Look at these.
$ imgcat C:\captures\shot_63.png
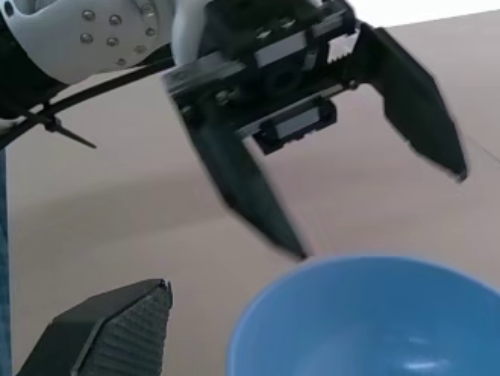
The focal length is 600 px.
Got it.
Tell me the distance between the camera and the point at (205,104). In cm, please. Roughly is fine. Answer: 23
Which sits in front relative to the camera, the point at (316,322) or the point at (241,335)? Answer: point at (241,335)
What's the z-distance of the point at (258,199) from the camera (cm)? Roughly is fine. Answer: 22
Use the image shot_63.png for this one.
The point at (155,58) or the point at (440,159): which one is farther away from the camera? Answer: point at (155,58)
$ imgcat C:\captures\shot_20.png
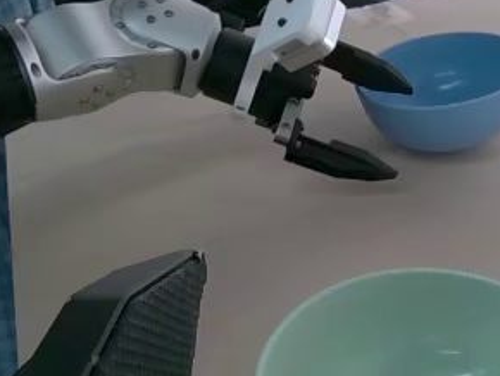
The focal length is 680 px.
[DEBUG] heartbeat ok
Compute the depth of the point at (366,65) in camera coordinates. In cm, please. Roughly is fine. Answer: 45
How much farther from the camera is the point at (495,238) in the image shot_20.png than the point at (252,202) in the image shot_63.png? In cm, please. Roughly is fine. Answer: 18
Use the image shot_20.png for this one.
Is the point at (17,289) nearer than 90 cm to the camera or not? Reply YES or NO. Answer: YES
